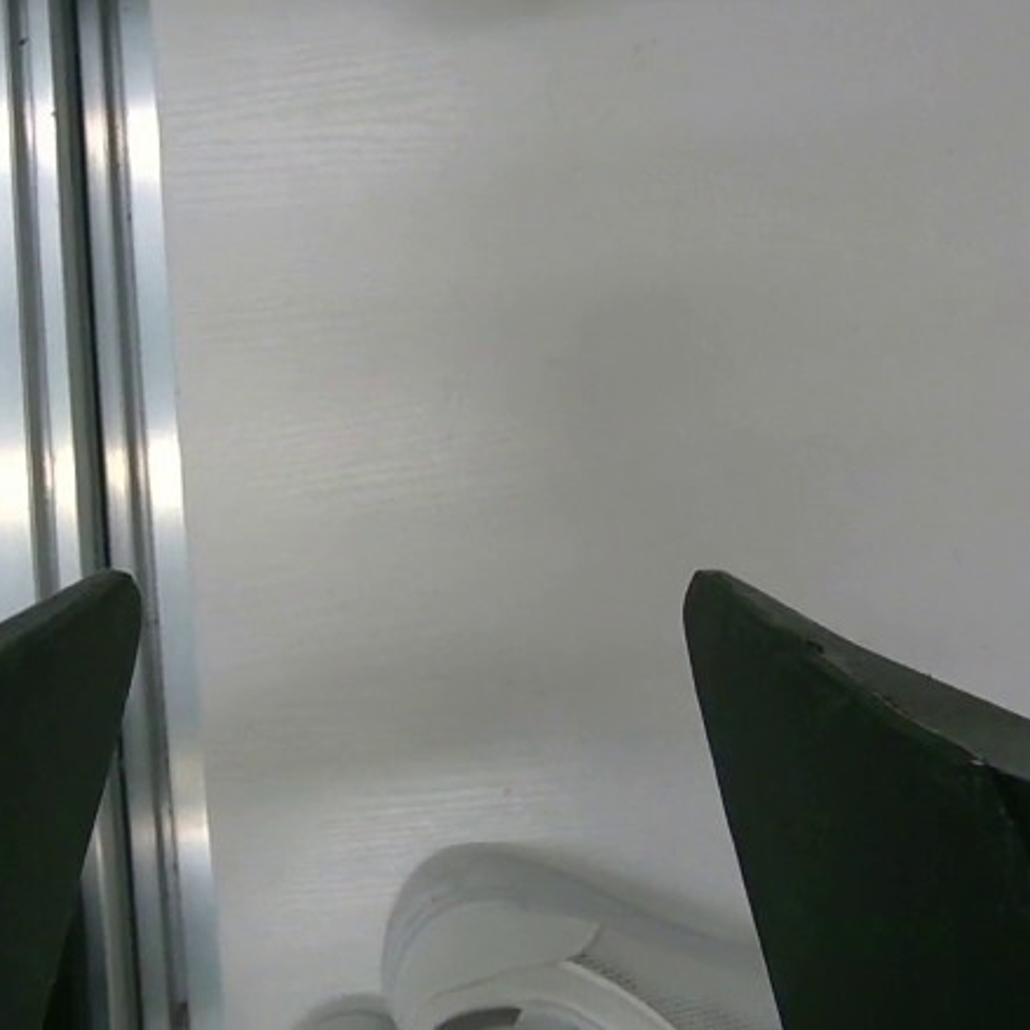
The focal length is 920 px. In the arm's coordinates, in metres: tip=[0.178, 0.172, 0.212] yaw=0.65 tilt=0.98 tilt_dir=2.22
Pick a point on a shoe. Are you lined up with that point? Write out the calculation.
Shoe: at (503, 942)
Spot straight below the gripper: (420, 582)
Offset right in the image ≈ 0.027 m
Offset up in the image ≈ -0.111 m
Image right, in the arm's axes = (cos(yaw), sin(yaw)) = (cos(0.65), sin(0.65)) = (0.796, 0.605)
Image up, in the arm's axes = (-sin(yaw), cos(yaw)) = (-0.605, 0.796)
Move = offset right · image right + offset up · image up = 0.027 · (0.796, 0.605) + (-0.111) · (-0.605, 0.796) = (0.089, -0.072) m
Goal = tip + move = (0.178, 0.172) + (0.089, -0.072) = (0.267, 0.100) m
Length of the move = √(0.089² + (-0.072)²) = 0.114 m
Lined up (within 0.02 m)? 0.114 ≥ 0.02, so no
